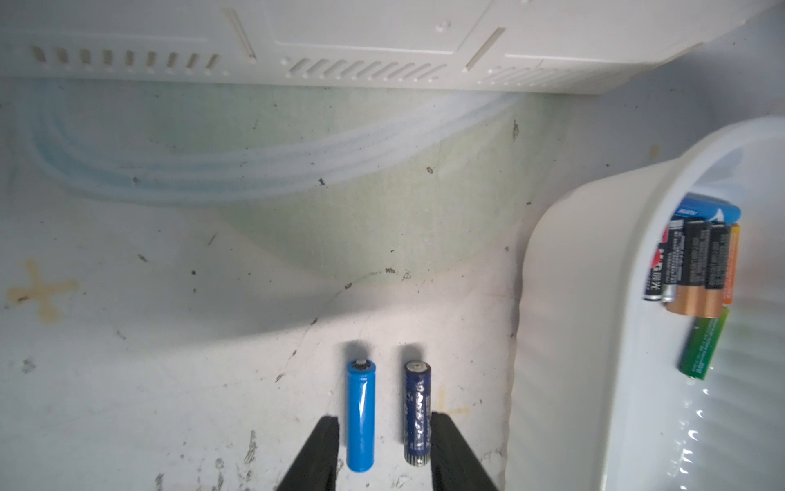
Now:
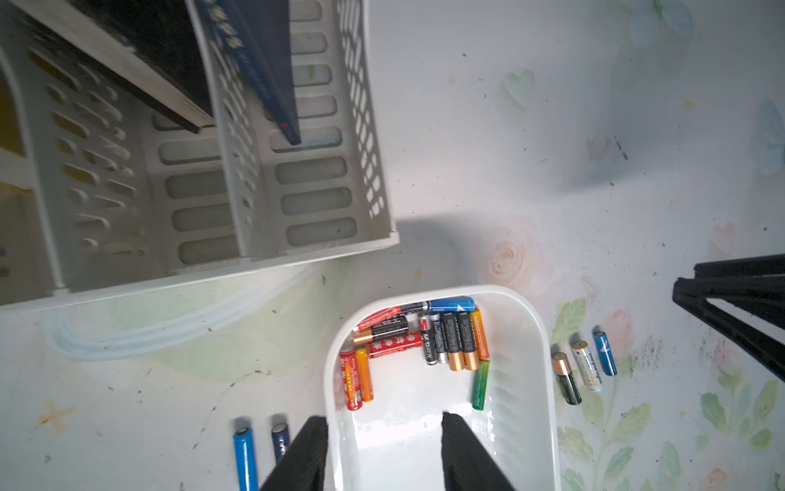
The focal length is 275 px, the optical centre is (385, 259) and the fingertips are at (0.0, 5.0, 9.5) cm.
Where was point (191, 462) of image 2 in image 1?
[271, 401]
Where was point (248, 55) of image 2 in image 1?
out of view
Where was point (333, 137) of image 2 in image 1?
out of view
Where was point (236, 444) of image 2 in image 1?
[351, 382]
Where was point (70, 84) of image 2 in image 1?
out of view
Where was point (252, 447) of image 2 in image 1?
[373, 391]
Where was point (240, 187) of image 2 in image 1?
out of view
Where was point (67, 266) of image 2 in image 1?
out of view
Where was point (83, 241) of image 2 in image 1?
out of view
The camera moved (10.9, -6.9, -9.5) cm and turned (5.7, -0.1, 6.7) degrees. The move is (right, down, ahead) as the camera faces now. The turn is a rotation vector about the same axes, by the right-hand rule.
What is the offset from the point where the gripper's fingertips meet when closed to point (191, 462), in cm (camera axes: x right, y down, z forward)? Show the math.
In image 1: (271, 401)
Lens distortion: small
With the camera's turn undone = (271, 401) rotated by (-5.7, 0.1, -6.7) degrees = (285, 451)
Disparity in x = 285 - 191 = 94 px
Pixels from centre = 285 - 385 = -100 px
Depth = (focal length * move right - pixels from centre * move ahead) / disparity = (275 * 10.9 - (-100) * (-9.5)) / 94 = (2997.5 - 950) / 94 = 2047.5 / 94 = 21.8 cm
Right of the camera ≈ -15.4 cm
Down from the camera ≈ 15.0 cm
From the fingertips = (right, down, depth) - fingertips = (-15.4, 15.0, 21.8) - (0.0, 5.0, 9.5) = (-15.4, 10.0, 12.3) cm
Between the fingers? no
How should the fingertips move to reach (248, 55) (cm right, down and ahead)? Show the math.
In image 1: out of view, so can't triangulate
Depth ≈ 12.6 cm
Right of the camera ≈ -6.2 cm
Down from the camera ≈ -8.8 cm
From the fingertips = (right, down, depth) - fingertips = (-6.2, -8.8, 12.6) - (0.0, 5.0, 9.5) = (-6.2, -13.8, 3.1) cm
Between the fingers? no
